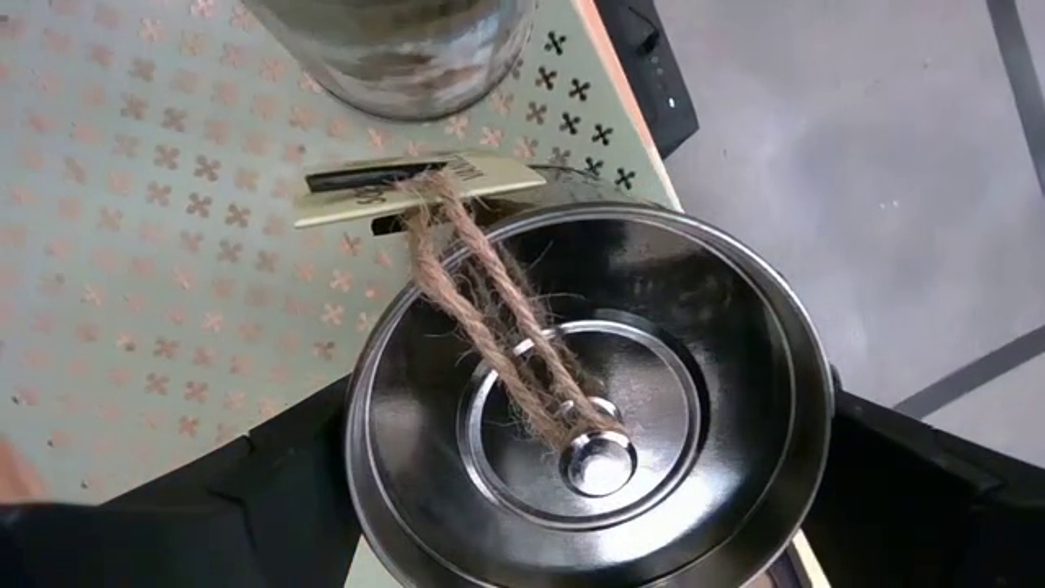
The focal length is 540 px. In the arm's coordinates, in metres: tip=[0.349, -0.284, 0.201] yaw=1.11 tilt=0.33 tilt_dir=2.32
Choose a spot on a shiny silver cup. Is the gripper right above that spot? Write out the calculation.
Shiny silver cup: pixel (601, 472)
Going straight down, the gripper lands at: (572, 383)
Gap right in the picture ~ -0.003 m
Gap up in the picture ~ -0.006 m
Picture right, in the arm's axes = (cos(yaw), sin(yaw)) = (cos(1.11), sin(1.11)) = (0.445, 0.896)
Picture up, in the arm's axes = (-sin(yaw), cos(yaw)) = (-0.896, 0.445)
Move = gap right * picture right + gap up * picture up = -0.003 * (0.445, 0.896) + (-0.006) * (-0.896, 0.445) = (0.004, -0.005) m
Goal = tip + move = (0.349, -0.284) + (0.004, -0.005) = (0.353, -0.289) m
Distance to move = sqrt(0.004**2 + (-0.005)**2) = 0.006 m
Lined up (within 0.02 m)? 0.006 < 0.02, so yes
